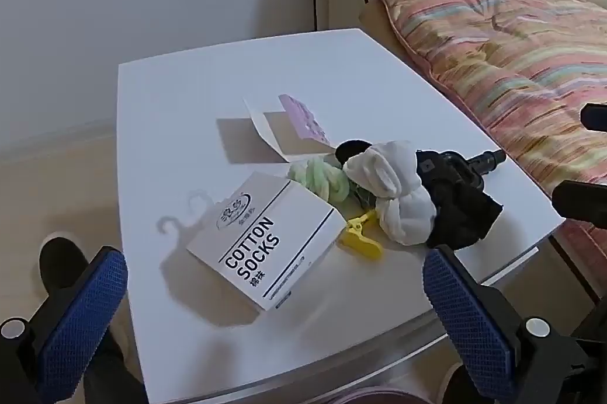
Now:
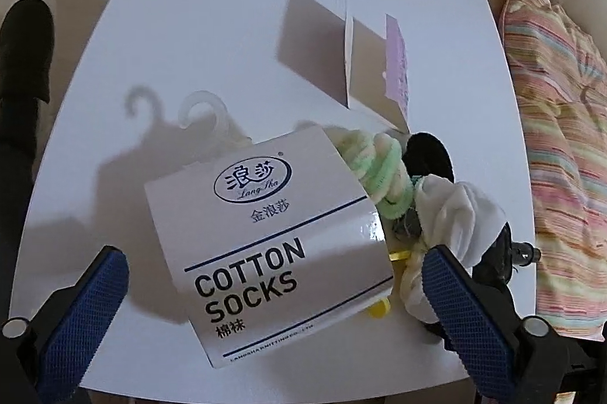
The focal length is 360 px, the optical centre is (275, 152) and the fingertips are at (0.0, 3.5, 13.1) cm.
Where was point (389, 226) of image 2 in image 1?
[354, 203]
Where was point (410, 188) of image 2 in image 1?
[341, 173]
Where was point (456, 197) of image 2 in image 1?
[366, 155]
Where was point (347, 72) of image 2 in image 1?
[273, 145]
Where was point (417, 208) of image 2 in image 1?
[356, 183]
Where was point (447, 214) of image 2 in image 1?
[369, 169]
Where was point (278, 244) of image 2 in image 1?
[256, 225]
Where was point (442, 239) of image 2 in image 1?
[381, 186]
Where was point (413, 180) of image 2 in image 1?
[341, 168]
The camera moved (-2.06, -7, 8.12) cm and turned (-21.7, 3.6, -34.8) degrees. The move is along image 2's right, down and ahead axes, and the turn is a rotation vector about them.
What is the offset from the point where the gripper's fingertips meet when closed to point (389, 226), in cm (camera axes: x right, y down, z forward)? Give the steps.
In image 1: (354, 203)
Lens distortion: small
Without the rotation = (354, 203) rotated by (21.7, -3.6, 34.8) degrees = (329, 103)
Disparity in y = 103 − 226 = -123 px
Pixels from centre = 103 − 152 = -49 px
Depth = (focal length × move down − pixels from centre × move ahead) / disparity = (360 × (-7) − (-49) × 8.12) / (-123) = (-2520 − (-397.88)) / (-123) = -2122.12 / (-123) = 17.3 cm
Right of the camera ≈ 5.7 cm
Down from the camera ≈ 3.7 cm
From the fingertips = (right, down, depth) − fingertips = (5.7, 3.7, 17.3) − (0.0, 3.5, 13.1) = (5.7, 0.2, 4.2) cm
Between the fingers? no
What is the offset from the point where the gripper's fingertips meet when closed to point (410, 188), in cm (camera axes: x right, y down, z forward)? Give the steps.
In image 1: (341, 173)
Lens distortion: small
Without the rotation = (341, 173) rotated by (21.7, -3.6, 34.8) degrees = (338, 71)
Disparity in y = 71 − 188 = -117 px
Pixels from centre = 71 − 152 = -81 px
Depth = (focal length × move down − pixels from centre × move ahead) / disparity = (360 × (-7) − (-81) × 8.12) / (-117) = (-2520 − (-657.72)) / (-117) = -1862.28 / (-117) = 15.9 cm
Right of the camera ≈ 6.3 cm
Down from the camera ≈ 1.7 cm
From the fingertips = (right, down, depth) − fingertips = (6.3, 1.7, 15.9) − (0.0, 3.5, 13.1) = (6.3, -1.8, 2.8) cm
Between the fingers? no
